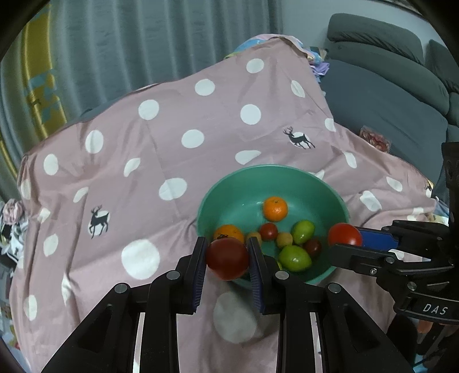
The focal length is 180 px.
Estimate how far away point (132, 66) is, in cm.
62.5
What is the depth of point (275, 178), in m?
0.299
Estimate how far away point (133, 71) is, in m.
0.645
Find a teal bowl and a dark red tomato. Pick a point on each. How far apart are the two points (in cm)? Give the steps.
Teal bowl: at (235, 200), depth ≈ 30.2 cm
Dark red tomato: at (227, 255), depth ≈ 10.2 cm
Difference in the image plane ≈ 3.1 cm
Depth difference = 30.2 - 10.2 = 20.0 cm
Total distance = sqrt(difference in the image plane^2 + depth difference^2) = sqrt(3.1^2 + 20.0^2) = 20.2 cm
